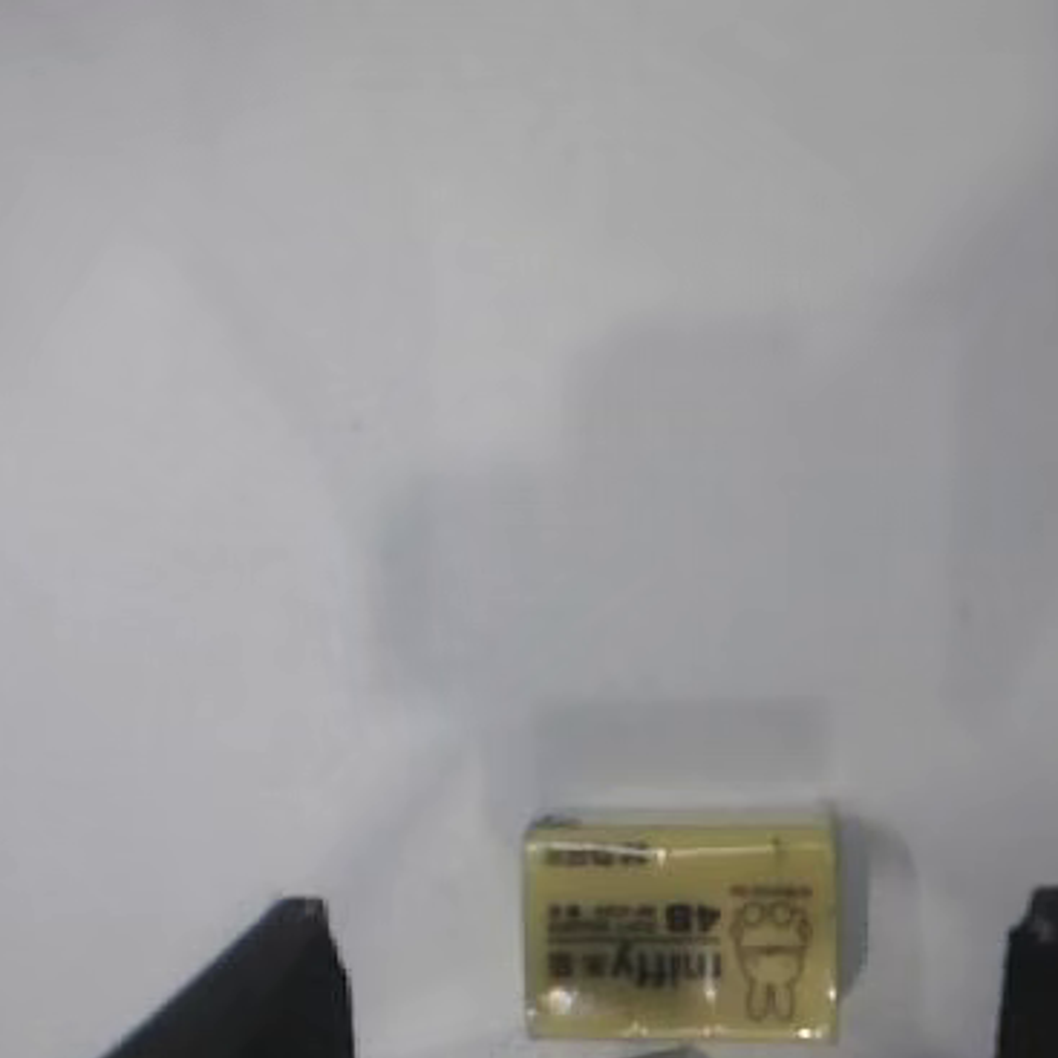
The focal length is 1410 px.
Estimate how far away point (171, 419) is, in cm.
15.7
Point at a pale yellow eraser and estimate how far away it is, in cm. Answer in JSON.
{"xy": [670, 923], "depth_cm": 14.1}
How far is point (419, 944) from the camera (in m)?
0.16
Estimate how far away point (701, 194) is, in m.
0.15
